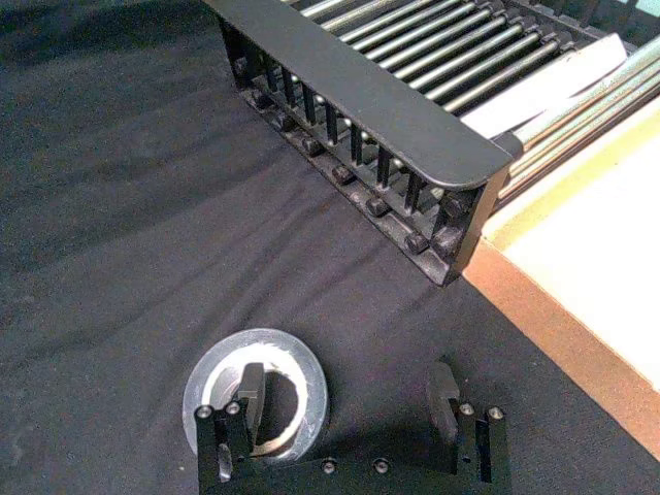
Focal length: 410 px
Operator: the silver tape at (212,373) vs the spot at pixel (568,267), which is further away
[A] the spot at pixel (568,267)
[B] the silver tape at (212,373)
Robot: [A]
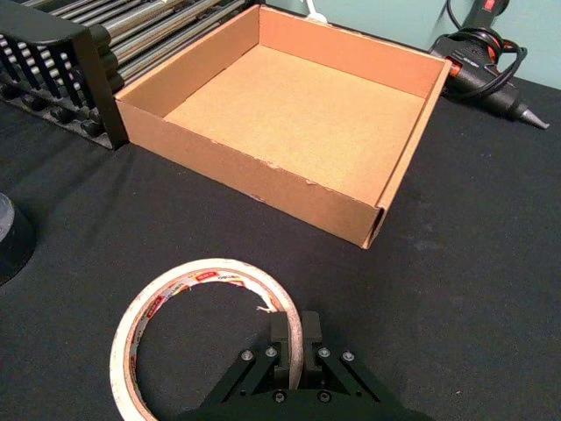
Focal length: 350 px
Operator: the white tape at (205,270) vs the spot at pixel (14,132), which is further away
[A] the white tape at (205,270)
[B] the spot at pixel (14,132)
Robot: [B]
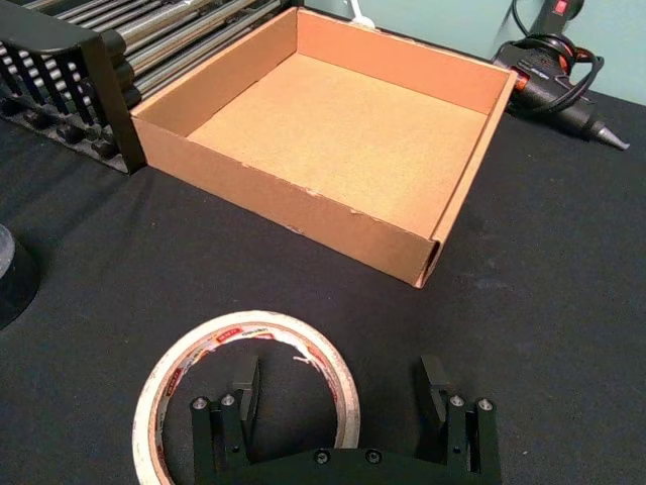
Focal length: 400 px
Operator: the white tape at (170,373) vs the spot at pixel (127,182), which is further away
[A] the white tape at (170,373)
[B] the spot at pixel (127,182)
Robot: [B]
